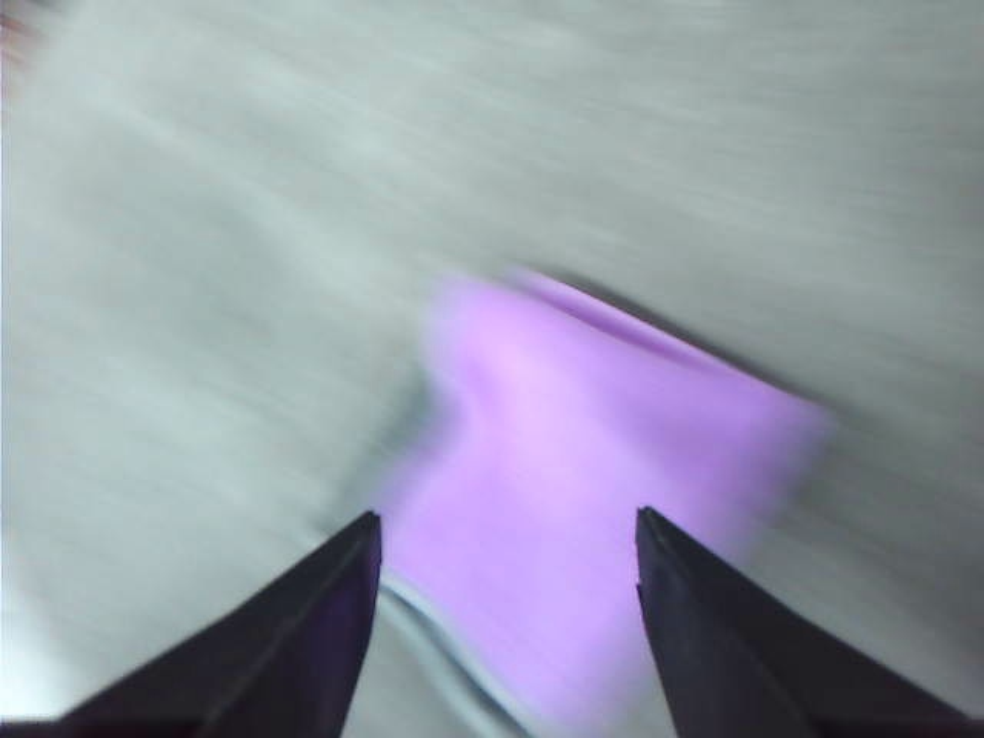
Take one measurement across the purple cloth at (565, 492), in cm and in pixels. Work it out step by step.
Real span ≈ 12.3 cm
Opposite edges: (475, 675), (648, 325)
Apparent span = √((648 − 475)² + (675 − 325)²) = 390 px
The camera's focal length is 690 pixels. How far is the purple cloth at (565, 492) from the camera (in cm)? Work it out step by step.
Depth = focal length × real span / apparent span = 690 × 12.3 / 390 = 21.8 cm
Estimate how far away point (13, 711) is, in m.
0.35
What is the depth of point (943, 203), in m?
0.20
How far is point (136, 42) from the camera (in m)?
0.48
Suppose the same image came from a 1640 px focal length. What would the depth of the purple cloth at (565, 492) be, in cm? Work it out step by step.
Depth = focal length × real span / apparent span = 1640 × 12.3 / 390 = 51.7 cm
